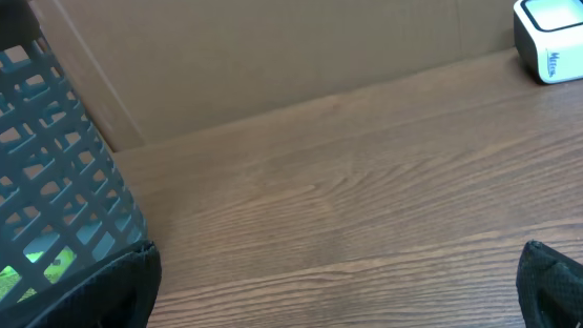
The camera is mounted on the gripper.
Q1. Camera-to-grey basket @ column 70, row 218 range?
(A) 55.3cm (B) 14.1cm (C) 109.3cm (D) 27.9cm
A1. D

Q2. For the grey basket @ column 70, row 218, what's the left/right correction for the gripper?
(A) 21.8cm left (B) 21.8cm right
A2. A

